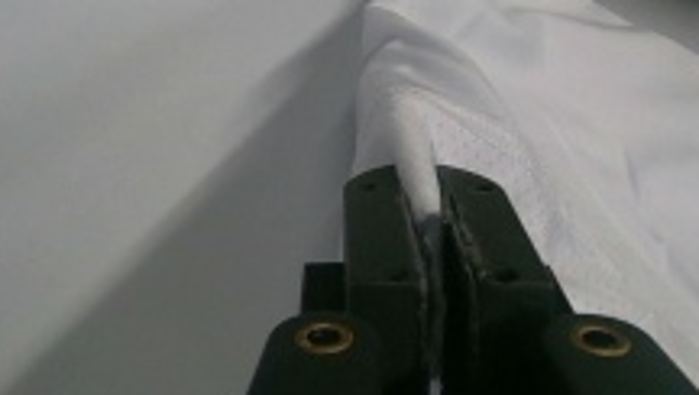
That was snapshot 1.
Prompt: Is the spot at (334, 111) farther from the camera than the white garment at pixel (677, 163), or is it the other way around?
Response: That's the white garment at pixel (677, 163).

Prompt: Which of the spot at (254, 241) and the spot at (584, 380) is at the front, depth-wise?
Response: It's the spot at (584, 380).

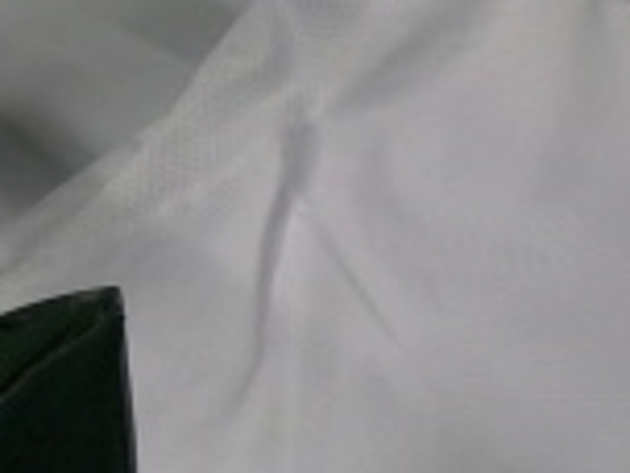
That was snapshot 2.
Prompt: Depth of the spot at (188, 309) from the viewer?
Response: 21.7 cm from the camera.

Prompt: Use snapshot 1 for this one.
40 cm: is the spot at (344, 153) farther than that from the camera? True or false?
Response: false

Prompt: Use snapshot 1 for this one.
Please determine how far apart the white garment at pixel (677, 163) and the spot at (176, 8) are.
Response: Around 16.6 cm.

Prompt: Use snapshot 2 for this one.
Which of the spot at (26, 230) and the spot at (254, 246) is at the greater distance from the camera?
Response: I'd go with the spot at (26, 230).

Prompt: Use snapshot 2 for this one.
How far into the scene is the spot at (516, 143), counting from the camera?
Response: Around 21.2 cm.

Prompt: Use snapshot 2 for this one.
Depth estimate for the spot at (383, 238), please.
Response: Close to 20.9 cm.

